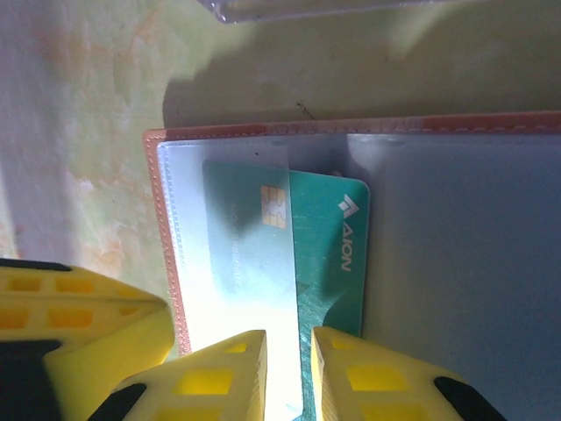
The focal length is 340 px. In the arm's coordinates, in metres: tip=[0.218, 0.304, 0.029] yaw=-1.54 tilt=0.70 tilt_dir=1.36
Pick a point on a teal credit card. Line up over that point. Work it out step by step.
Teal credit card: pixel (337, 254)
Spot straight below the gripper: (306, 330)
Error right in the picture ≈ 0.010 m
Error up in the picture ≈ 0.027 m
Picture right, in the arm's axes = (cos(yaw), sin(yaw)) = (cos(-1.54), sin(-1.54)) = (0.031, -1.000)
Picture up, in the arm's axes = (-sin(yaw), cos(yaw)) = (1.000, 0.031)
Move = error right × picture right + error up × picture up = 0.010 × (0.031, -1.000) + 0.027 × (1.000, 0.031) = (0.027, -0.009) m
New position = tip + move = (0.218, 0.304) + (0.027, -0.009) = (0.245, 0.295) m
Distance to move = √(0.027² + (-0.009)²) = 0.028 m
Lined up already (within 0.02 m)? 0.028 ≥ 0.02, so no
